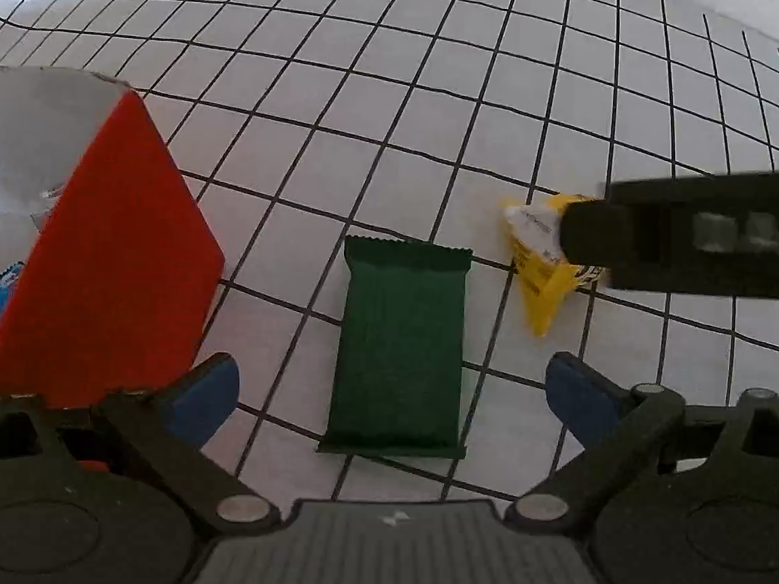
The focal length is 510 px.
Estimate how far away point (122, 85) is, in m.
0.127
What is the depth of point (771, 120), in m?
0.266
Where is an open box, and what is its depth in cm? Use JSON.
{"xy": [107, 274], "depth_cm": 12.7}
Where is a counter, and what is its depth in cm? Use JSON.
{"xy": [468, 70], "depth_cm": 27.7}
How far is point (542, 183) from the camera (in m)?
0.238
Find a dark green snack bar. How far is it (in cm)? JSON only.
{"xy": [400, 349], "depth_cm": 18.9}
